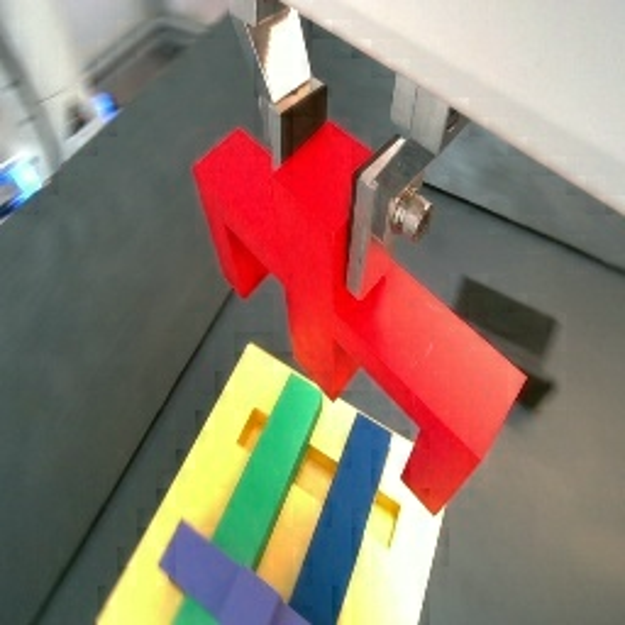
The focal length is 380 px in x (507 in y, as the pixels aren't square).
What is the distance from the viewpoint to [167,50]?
881 mm

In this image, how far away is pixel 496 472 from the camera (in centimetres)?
41.3

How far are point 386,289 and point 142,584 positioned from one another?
29.0cm

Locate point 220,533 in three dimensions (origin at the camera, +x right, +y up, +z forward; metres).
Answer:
(-0.068, -0.133, 0.309)

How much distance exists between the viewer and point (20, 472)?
13.63 inches

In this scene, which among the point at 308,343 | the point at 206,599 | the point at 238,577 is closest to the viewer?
the point at 308,343

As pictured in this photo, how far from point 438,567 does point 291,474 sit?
16.5 centimetres

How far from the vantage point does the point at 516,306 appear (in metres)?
0.473

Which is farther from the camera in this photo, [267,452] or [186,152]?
[186,152]

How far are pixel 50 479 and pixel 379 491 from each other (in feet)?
1.026

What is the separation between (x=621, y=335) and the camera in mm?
494

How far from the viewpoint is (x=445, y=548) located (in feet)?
1.244

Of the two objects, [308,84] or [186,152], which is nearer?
[308,84]

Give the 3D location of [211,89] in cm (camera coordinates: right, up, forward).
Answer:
(-12.7, 23.0, 51.5)

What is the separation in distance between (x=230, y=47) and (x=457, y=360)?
0.522m

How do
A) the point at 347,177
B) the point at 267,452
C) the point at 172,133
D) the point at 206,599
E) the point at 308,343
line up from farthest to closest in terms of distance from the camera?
1. the point at 172,133
2. the point at 267,452
3. the point at 206,599
4. the point at 308,343
5. the point at 347,177

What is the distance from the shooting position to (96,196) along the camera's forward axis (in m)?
0.408

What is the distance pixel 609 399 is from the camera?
45.3 centimetres

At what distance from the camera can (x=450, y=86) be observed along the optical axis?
0.068 meters

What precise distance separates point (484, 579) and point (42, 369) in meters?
0.452

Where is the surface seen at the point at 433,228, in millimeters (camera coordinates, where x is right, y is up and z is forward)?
(195, 99, 582)

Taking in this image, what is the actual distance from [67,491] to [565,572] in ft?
1.606

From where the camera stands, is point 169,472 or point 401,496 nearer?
point 401,496
